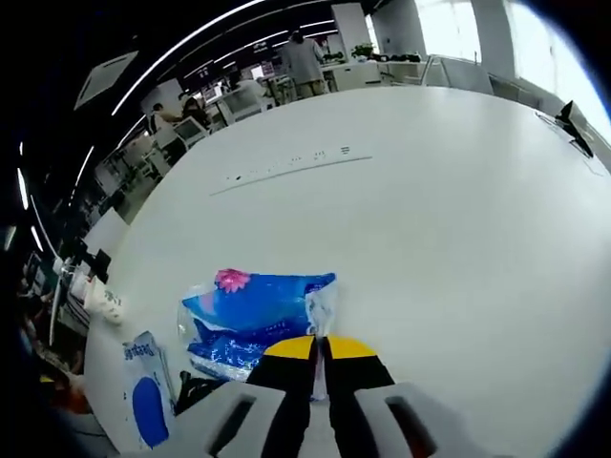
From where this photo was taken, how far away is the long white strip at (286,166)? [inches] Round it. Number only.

13

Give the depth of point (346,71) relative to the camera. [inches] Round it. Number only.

81

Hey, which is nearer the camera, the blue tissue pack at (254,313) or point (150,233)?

blue tissue pack at (254,313)

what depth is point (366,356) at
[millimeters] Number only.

80

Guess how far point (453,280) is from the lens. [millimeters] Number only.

143

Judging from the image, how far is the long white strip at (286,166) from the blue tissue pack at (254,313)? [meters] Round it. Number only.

0.26

